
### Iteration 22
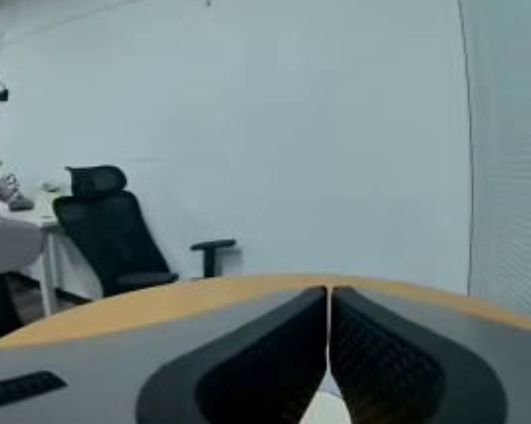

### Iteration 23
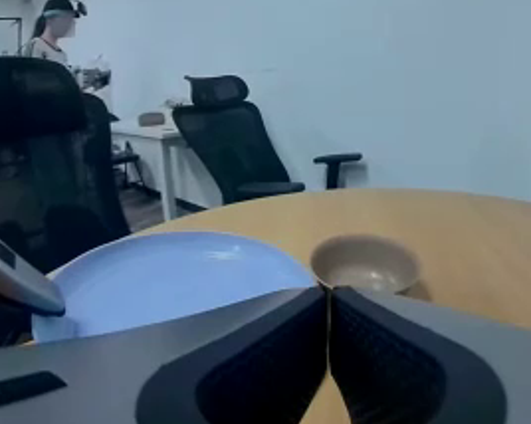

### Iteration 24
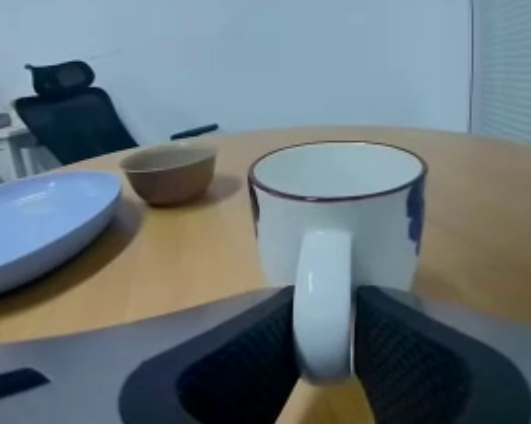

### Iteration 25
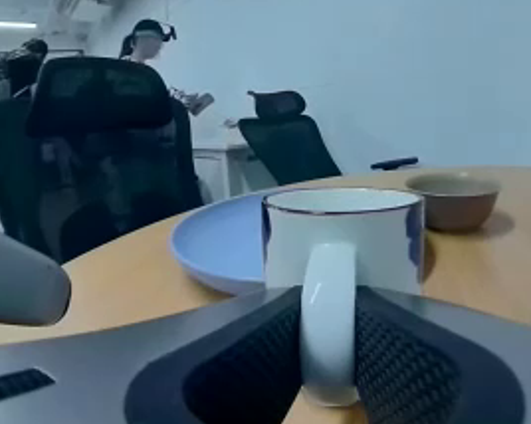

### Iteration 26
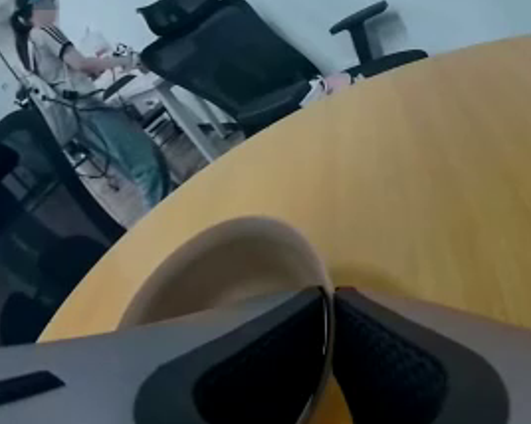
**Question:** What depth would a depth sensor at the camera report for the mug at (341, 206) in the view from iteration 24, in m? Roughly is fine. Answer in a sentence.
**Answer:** From the lens, the mug at (341, 206) in the view from iteration 24 is about 0.1 meters away.

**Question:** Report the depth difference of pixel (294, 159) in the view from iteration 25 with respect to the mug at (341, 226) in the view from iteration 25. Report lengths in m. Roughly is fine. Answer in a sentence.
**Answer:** Taking the mug at (341, 226) in the view from iteration 25 as the reference, pixel (294, 159) in the view from iteration 25 is farther away by 1.3 meters.

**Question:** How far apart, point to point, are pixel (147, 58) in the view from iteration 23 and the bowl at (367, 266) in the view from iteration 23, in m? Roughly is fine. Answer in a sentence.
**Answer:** The distance separating pixel (147, 58) in the view from iteration 23 and the bowl at (367, 266) in the view from iteration 23 is roughly 2.5 meters.

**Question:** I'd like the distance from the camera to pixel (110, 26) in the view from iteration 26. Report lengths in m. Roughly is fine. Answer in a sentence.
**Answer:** Pixel (110, 26) in the view from iteration 26 sits 2.1 meters from the camera.

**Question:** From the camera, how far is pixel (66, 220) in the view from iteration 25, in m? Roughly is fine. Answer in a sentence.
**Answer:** In camera coordinates, pixel (66, 220) in the view from iteration 25 has a depth of 0.6 meters.

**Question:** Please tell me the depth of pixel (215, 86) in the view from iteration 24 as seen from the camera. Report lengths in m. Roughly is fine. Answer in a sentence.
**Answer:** The depth of pixel (215, 86) in the view from iteration 24 is 1.3 meters.

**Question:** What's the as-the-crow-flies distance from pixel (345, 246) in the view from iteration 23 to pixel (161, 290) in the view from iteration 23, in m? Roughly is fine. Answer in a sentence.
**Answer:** Pixel (161, 290) in the view from iteration 23 lies at a distance from pixel (345, 246) in the view from iteration 23 of about 0.2 meters.

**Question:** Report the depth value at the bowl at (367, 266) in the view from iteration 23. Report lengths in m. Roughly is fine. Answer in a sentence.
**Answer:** Measured from the camera, the bowl at (367, 266) in the view from iteration 23 is 0.3 meters away.

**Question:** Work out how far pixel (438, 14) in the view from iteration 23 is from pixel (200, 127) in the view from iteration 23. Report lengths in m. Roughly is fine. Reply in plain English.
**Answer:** Straight-line distance, pixel (438, 14) in the view from iteration 23 to pixel (200, 127) in the view from iteration 23: 1.1 meters.

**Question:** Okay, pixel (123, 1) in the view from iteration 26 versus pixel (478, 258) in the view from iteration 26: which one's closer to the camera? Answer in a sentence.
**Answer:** Of pixel (123, 1) in the view from iteration 26 and pixel (478, 258) in the view from iteration 26, the camera is closer to pixel (478, 258) in the view from iteration 26.

